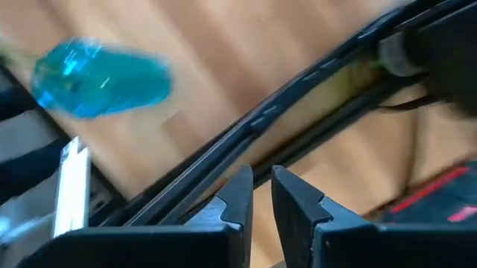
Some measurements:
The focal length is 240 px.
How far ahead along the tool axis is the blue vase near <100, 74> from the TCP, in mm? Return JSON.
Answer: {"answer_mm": 75}
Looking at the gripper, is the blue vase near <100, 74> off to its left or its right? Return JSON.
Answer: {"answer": "left"}
